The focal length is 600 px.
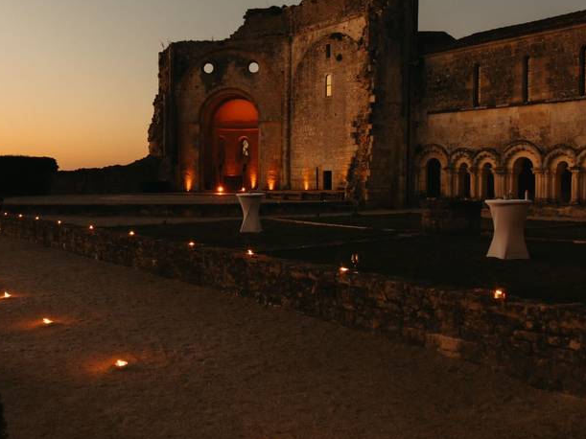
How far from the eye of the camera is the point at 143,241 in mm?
11061

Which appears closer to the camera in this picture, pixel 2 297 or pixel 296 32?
pixel 2 297

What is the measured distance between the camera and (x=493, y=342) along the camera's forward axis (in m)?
5.68

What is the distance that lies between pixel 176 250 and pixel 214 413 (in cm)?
580

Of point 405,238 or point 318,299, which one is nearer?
point 318,299

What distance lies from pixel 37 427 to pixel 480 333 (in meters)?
3.91

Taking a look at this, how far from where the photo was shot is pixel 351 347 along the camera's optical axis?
647 cm

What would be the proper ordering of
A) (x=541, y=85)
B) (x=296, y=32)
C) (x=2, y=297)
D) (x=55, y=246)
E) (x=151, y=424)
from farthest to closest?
1. (x=296, y=32)
2. (x=541, y=85)
3. (x=55, y=246)
4. (x=2, y=297)
5. (x=151, y=424)

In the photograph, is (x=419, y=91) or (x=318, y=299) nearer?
(x=318, y=299)

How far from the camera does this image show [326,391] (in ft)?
16.8

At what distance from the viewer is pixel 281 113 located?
34.8 meters

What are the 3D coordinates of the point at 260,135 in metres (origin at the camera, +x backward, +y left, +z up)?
(-35.28, 1.93, 4.94)

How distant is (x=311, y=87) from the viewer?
108 ft

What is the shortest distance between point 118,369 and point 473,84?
23.1m

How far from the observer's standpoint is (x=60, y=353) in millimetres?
6061

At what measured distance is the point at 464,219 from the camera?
46.8ft

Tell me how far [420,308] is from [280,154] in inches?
1139

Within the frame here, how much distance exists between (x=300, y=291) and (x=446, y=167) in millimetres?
20019

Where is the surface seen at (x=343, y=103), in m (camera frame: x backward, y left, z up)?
(-31.11, -2.58, 5.95)

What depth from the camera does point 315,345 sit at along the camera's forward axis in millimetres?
6513

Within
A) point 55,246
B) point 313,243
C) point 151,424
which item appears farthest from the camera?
point 55,246

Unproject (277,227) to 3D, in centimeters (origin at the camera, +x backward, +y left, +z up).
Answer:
(-1621, 42, -21)

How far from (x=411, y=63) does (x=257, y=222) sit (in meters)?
16.3
